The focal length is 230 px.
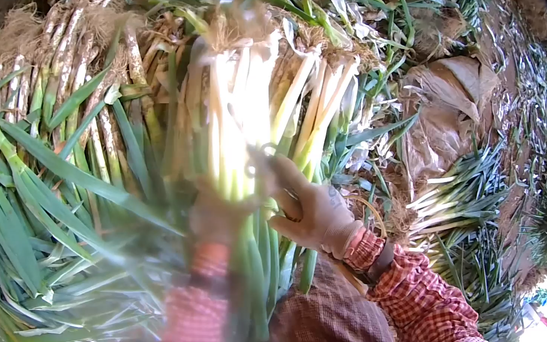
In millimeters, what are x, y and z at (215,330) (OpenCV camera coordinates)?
(-76, 219, 254)

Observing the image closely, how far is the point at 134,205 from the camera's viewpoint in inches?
15.49

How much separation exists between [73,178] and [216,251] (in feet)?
0.964

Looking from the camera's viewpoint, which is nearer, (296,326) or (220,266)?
(220,266)

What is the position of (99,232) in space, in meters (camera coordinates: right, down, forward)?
(-0.408, 0.137, 0.413)

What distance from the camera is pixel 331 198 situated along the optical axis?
297 mm

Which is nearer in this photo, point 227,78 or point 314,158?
point 227,78

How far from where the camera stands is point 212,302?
0.887 feet

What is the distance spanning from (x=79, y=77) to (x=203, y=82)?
0.940 feet

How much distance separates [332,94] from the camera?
1.663 feet

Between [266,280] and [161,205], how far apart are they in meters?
0.279

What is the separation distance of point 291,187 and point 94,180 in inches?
13.65

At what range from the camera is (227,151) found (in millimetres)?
398

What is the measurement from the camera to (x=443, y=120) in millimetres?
872

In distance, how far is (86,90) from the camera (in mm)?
326

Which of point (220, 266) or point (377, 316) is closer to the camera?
point (220, 266)

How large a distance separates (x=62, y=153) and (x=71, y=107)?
0.094 m

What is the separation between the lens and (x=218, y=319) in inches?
10.48

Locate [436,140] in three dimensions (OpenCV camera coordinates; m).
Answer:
(0.772, -0.163, 0.885)

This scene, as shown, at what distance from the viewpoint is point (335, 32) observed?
535 millimetres

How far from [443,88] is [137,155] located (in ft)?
3.890
